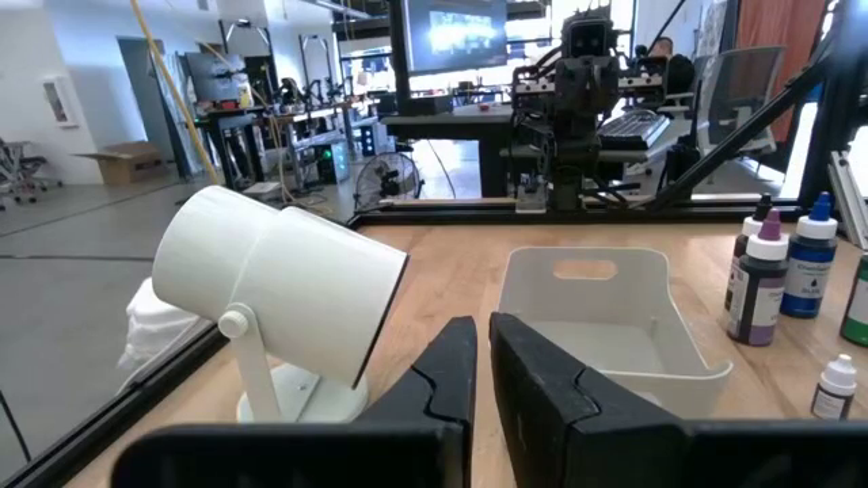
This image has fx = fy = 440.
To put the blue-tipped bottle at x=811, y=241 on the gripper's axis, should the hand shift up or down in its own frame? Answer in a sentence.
Shift down.
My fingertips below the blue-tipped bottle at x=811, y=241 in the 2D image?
Yes.
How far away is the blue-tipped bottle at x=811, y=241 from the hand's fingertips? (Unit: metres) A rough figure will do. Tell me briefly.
About 0.44 m straight-line.
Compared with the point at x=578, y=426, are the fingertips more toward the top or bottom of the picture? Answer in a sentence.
The fingertips are nearer the top of the picture than the point at x=578, y=426.
